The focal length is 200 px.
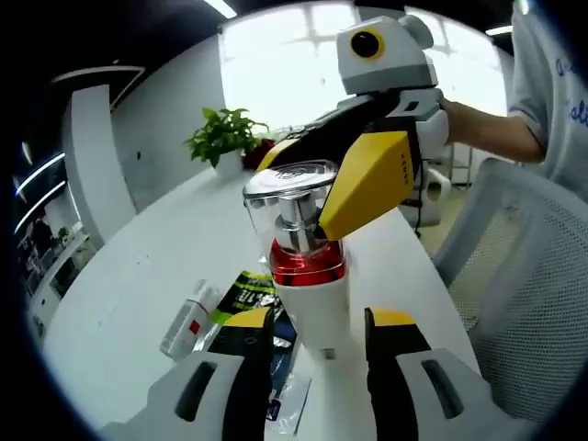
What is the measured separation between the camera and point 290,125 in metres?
1.98

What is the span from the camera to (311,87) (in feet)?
5.75

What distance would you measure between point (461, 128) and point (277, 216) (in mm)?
180

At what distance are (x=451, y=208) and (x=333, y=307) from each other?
7.329 ft

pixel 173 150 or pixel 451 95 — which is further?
pixel 173 150

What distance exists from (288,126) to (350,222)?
224.5 cm

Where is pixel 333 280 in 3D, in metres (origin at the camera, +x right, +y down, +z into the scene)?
(0.009, 0.025, 0.087)

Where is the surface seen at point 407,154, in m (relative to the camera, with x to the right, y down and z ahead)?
(0.037, -0.028, 0.066)

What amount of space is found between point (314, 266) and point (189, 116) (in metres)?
2.65

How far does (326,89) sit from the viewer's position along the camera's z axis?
5.811ft

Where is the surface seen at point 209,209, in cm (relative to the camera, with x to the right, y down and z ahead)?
(-31.2, -5.1, 52.8)

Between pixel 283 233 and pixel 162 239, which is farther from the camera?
pixel 162 239

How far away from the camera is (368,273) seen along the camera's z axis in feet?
0.79

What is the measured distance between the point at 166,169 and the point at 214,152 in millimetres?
2145

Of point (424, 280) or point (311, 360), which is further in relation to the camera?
point (424, 280)

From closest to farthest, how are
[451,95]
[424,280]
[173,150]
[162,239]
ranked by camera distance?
[424,280] < [162,239] < [451,95] < [173,150]

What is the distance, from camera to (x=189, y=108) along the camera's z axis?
1.71 metres

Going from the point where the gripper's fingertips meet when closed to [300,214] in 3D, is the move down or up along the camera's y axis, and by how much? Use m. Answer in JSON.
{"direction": "up", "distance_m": 0.055}

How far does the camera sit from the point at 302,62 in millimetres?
1578

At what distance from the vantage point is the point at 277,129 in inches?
77.85

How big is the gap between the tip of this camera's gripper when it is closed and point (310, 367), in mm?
82

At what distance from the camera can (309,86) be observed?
5.731 feet

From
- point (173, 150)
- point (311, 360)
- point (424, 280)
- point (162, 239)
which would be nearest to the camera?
point (311, 360)

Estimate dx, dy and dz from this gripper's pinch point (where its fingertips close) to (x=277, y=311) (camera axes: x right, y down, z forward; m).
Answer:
(-0.038, 0.046, 0.079)

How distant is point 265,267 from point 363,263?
14.0 centimetres

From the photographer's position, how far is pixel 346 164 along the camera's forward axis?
65mm

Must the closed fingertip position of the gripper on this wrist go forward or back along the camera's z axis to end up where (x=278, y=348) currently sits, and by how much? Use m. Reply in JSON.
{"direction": "forward", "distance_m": 0.039}
